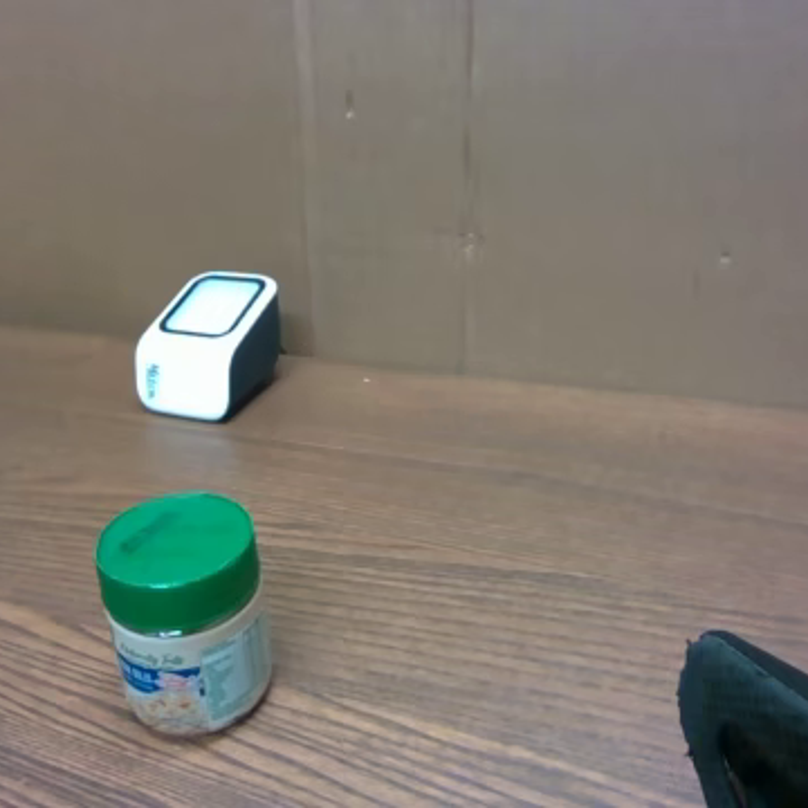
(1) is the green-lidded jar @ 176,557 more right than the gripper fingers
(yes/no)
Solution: no
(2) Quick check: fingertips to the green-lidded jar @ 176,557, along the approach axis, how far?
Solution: 16.5 cm
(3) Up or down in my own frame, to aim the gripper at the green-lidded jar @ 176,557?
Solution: down
